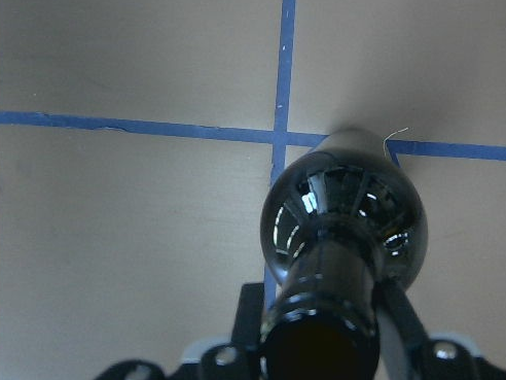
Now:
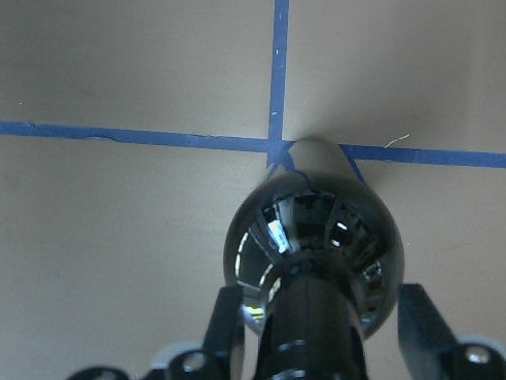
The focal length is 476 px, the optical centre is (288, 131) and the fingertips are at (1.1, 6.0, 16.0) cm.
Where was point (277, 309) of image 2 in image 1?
[298, 267]
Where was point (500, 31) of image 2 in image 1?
[498, 30]
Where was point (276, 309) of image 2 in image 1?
[298, 267]
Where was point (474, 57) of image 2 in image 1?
[474, 54]
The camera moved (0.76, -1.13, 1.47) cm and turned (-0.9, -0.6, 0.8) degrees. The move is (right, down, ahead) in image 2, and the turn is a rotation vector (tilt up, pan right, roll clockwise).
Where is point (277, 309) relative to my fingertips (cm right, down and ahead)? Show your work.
Match in image 1: (298, 267)
Lens distortion: small
Corrected for the turn = (298, 267) rotated by (0.9, 0.6, -0.8) degrees = (305, 259)
Shift in y = 259 - 309 = -50 px
Pixels from centre = 259 - 131 = 128 px
Depth = (focal length × move down - pixels from centre × move ahead) / shift = (476 × (-1.13) - 128 × 1.47) / (-50) = (-537.88 - 188.16) / (-50) = -726.04 / (-50) = 14.5 cm
Right of the camera = (x - centre x) × depth / focal length = (277 - 288) × 14.5 / 476 = -0.3 cm
Down from the camera = (y - centre y) × depth / focal length = (309 - 131) × 14.5 / 476 = 5.4 cm
From the fingertips = (right, down, depth) - fingertips = (-0.3, 5.4, 14.5) - (1.1, 6.0, 16.0) = (-1.4, -0.6, -1.5) cm
Between the fingers? yes
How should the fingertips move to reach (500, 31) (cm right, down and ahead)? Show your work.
Match in image 1: (498, 30)
Lens distortion: small
Corrected for the turn = (498, 30) rotated by (0.9, 0.6, -0.8) degrees = (503, 19)
Shift in y = 19 - 31 = -12 px
Pixels from centre = 19 - 131 = -112 px
Depth = (focal length × move down - pixels from centre × move ahead) / shift = (476 × (-1.13) - (-112) × 1.47) / (-12) = (-537.88 - (-164.64)) / (-12) = -373.24 / (-12) = 31.1 cm
Right of the camera = (x - centre x) × depth / focal length = (500 - 288) × 31.1 / 476 = 13.9 cm
Down from the camera = (y - centre y) × depth / focal length = (31 - 131) × 31.1 / 476 = -6.5 cm
From the fingertips = (right, down, depth) - fingertips = (13.9, -6.5, 31.1) - (1.1, 6.0, 16.0) = (12.8, -12.5, 15.1) cm
Between the fingers? no
